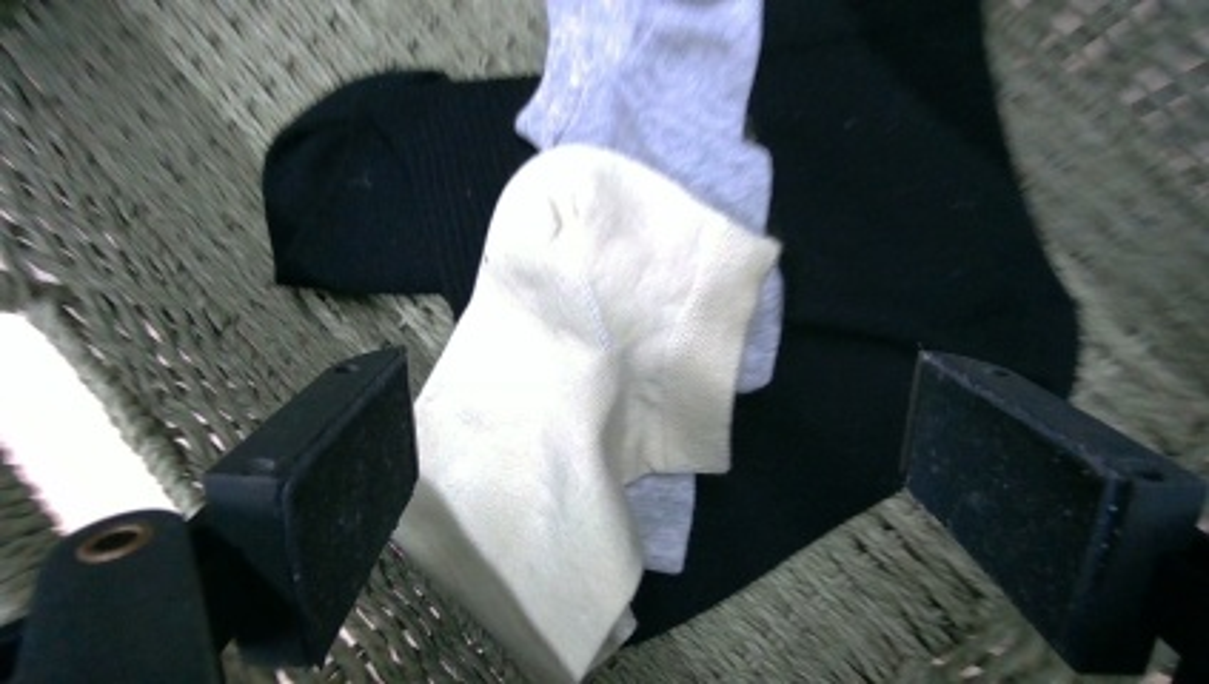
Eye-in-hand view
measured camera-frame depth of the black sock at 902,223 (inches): 7.2
